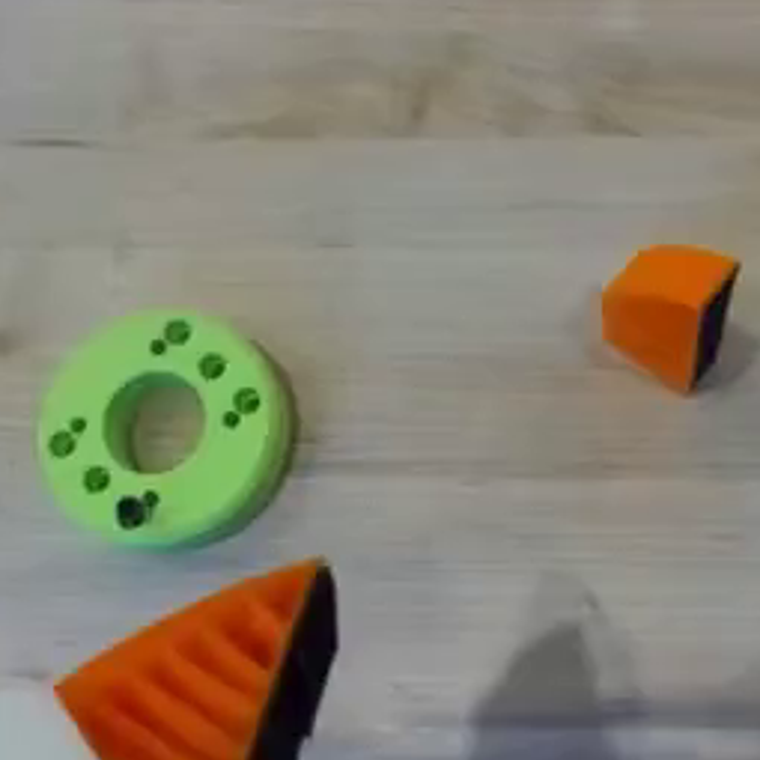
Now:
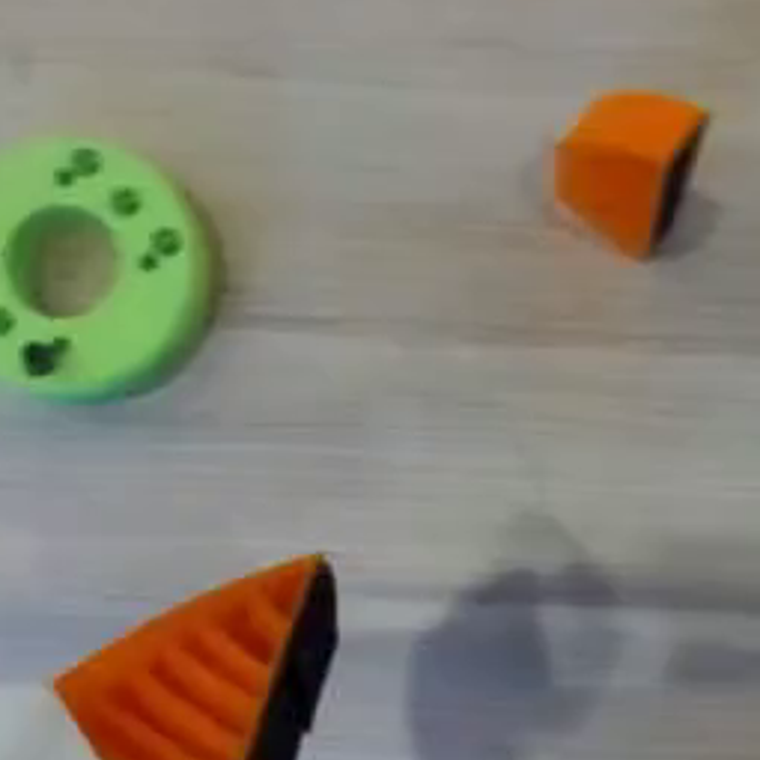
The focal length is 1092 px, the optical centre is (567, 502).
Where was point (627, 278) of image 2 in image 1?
[674, 413]
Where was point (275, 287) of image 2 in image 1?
[349, 436]
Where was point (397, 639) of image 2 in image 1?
[458, 759]
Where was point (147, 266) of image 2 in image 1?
[230, 423]
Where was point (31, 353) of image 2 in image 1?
[124, 507]
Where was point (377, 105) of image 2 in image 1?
[436, 266]
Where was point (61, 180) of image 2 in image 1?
[155, 349]
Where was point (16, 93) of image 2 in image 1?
[114, 273]
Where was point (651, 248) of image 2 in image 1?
[693, 385]
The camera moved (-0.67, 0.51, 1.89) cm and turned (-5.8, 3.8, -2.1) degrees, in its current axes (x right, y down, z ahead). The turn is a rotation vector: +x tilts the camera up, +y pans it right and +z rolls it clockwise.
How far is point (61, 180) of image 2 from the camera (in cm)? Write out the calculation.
Same point in image 1: (155, 349)
Lens distortion: small
With the camera's turn undone = (155, 349) rotated by (5.8, -3.8, 2.1) degrees = (69, 211)
Disparity in y = 211 - 180 = 31 px
Pixels from centre = 211 - 502 = -291 px
Depth = (focal length * move down - pixels from centre * move ahead) / disparity = (1092 * 0.51 - (-291) * 1.89) / 31 = (556.92 - (-549.99)) / 31 = 1106.91 / 31 = 35.7 cm
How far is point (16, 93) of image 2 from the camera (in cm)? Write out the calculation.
Same point in image 1: (114, 273)
Lens distortion: small
With the camera's turn undone = (114, 273) rotated by (5.8, -3.8, 2.1) degrees = (24, 127)
Disparity in y = 127 - 93 = 34 px
Pixels from centre = 127 - 502 = -375 px
Depth = (focal length * move down - pixels from centre * move ahead) / disparity = (1092 * 0.51 - (-375) * 1.89) / 34 = (556.92 - (-708.75)) / 34 = 1265.67 / 34 = 37.2 cm
